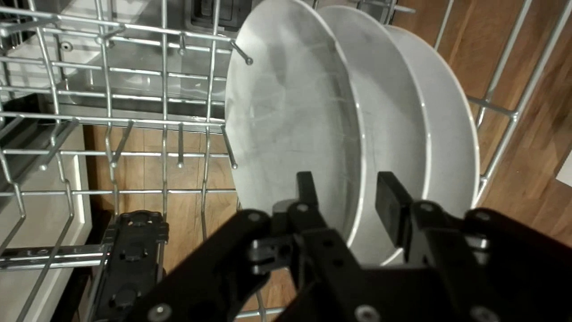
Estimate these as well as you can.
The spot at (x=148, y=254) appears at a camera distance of 30.6 centimeters.
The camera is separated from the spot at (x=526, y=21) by 109.4 centimeters.
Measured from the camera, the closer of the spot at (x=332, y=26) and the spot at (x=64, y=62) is the spot at (x=332, y=26).
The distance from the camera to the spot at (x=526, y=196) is 145.6 centimeters.
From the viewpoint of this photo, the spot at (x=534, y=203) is 149.0 centimeters away.
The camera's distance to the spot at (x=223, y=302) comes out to 8.8 centimeters.
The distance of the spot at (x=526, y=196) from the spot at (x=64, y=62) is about 173.3 centimeters.
